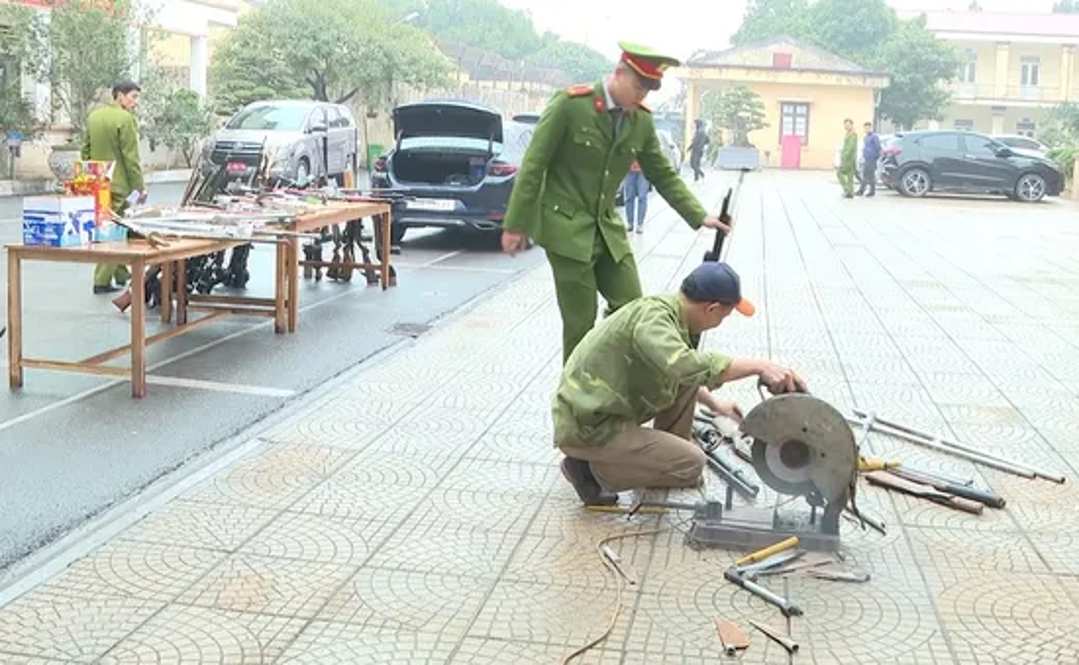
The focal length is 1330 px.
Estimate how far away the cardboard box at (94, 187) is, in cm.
748.8
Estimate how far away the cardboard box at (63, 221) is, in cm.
698.8
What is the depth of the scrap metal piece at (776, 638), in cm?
409.4
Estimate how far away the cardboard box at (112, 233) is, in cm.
746.9
